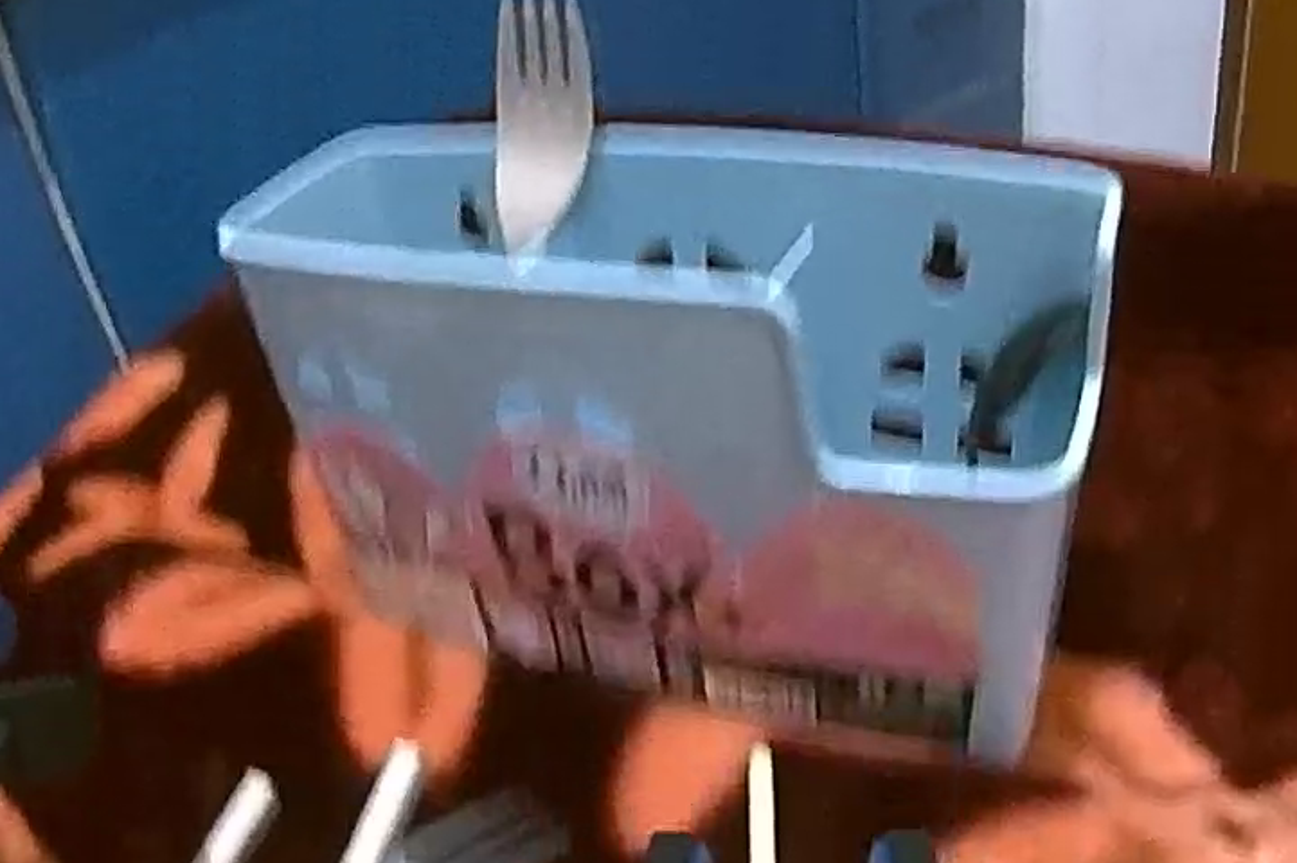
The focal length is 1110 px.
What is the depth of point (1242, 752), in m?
0.252
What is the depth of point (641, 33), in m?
0.910
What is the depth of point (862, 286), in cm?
23.9
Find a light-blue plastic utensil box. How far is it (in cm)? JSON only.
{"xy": [682, 453], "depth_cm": 20.6}
